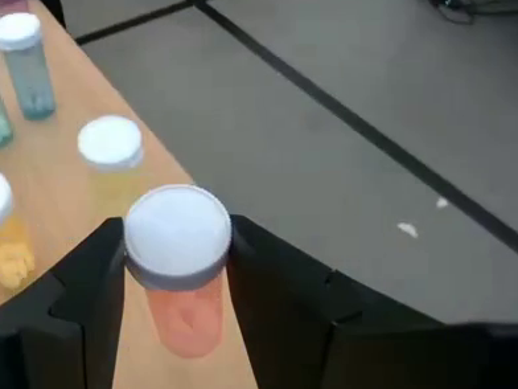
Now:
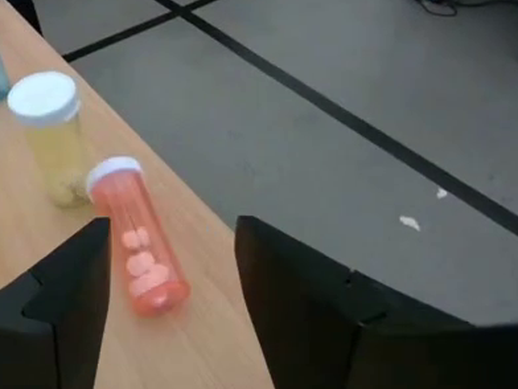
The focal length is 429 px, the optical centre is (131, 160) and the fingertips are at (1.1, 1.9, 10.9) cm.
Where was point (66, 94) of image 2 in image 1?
[132, 143]
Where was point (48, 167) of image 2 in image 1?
[104, 199]
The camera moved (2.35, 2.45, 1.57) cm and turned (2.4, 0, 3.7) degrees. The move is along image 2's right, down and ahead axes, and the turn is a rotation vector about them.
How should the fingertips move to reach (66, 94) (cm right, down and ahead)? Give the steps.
Same point in image 1: (132, 143)
Lens distortion: small
With the camera's turn undone = (132, 143) rotated by (-2.4, 0, -3.7) degrees = (131, 161)
Shift in y = 161 − 94 = 67 px
Pixels from centre = 161 − 160 = 1 px
Depth = (focal length × move down − pixels from centre × move ahead) ÷ shift = (429 × 2.45 − 1 × 1.57) ÷ 67 = (1051.05 − 1.57) ÷ 67 = 1049.48 ÷ 67 = 15.7 cm
Right of the camera = (x − centre x) × depth ÷ focal length = (66 − 131) × 15.7 ÷ 429 = -2.4 cm
Down from the camera = (y − centre y) × depth ÷ focal length = (94 − 160) × 15.7 ÷ 429 = -2.4 cm
From the fingertips = (right, down, depth) − fingertips = (-2.4, -2.4, 15.7) − (1.1, 1.9, 10.9) = (-3.5, -4.3, 4.8) cm
Would closing now pinch that exact spot? no
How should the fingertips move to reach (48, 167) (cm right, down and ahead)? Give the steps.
Same point in image 1: (104, 199)
Lens distortion: small
With the camera's turn undone = (104, 199) rotated by (-2.4, 0, -3.7) degrees = (107, 219)
Shift in x = 107 − 48 = 59 px
Pixels from centre = 107 − 131 = -24 px
Depth = (focal length × move right − pixels from centre × move ahead) ÷ shift = (429 × 2.35 − (-24) × 1.57) ÷ 59 = (1008.15 − (-37.68)) ÷ 59 = 1045.83 ÷ 59 = 17.7 cm
Right of the camera = (x − centre x) × depth ÷ focal length = (48 − 131) × 17.7 ÷ 429 = -3.4 cm
Down from the camera = (y − centre y) × depth ÷ focal length = (167 − 160) × 17.7 ÷ 429 = 0.3 cm
From the fingertips = (right, down, depth) − fingertips = (-3.4, 0.3, 17.7) − (1.1, 1.9, 10.9) = (-4.5, -1.6, 6.8) cm
Would closing now pinch that exact spot? no
